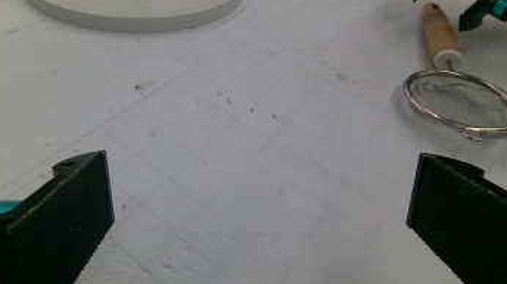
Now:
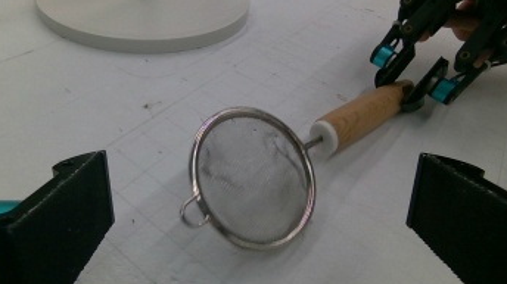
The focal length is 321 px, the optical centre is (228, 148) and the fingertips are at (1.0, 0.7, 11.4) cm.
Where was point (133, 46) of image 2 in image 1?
[123, 24]
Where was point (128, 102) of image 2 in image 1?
[119, 83]
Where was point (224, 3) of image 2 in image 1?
out of view
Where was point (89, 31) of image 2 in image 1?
[76, 9]
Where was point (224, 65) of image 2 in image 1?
[219, 45]
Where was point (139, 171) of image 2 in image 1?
[130, 154]
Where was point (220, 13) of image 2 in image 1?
out of view
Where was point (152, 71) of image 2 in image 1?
[143, 51]
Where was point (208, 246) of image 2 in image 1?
[204, 232]
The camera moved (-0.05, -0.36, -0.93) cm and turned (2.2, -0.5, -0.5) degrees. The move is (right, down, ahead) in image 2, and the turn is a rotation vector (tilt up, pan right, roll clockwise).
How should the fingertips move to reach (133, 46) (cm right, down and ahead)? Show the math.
Same point in image 1: (123, 24)
Lens distortion: small
Without the rotation = (123, 24) rotated by (-2.2, 0.5, 0.5) degrees = (129, 37)
Parallax in y = 37 - 46 = -9 px, too small to triangulate
Depth by eye ≈ 26.2 cm
Right of the camera = (x - centre x) · depth / focal length = (133 - 228) · 26.2 / 321 = -7.8 cm
Down from the camera = (y - centre y) · depth / focal length = (46 - 148) · 26.2 / 321 = -8.3 cm
From the fingertips = (right, down, depth) - fingertips = (-7.8, -8.3, 26.2) - (1.0, 0.7, 11.4) = (-8.8, -9.0, 14.8) cm
Between the fingers? no
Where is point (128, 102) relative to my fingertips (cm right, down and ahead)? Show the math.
Same point in image 1: (119, 83)
Lens distortion: small
Without the rotation = (119, 83) rotated by (-2.2, 0.5, 0.5) degrees = (123, 95)
Parallax in y = 95 - 102 = -7 px, too small to triangulate
Depth by eye ≈ 22.1 cm
Right of the camera = (x - centre x) · depth / focal length = (128 - 228) · 22.1 / 321 = -6.9 cm
Down from the camera = (y - centre y) · depth / focal length = (102 - 148) · 22.1 / 321 = -3.2 cm
From the fingertips = (right, down, depth) - fingertips = (-6.9, -3.2, 22.1) - (1.0, 0.7, 11.4) = (-7.9, -3.9, 10.7) cm
Between the fingers? no
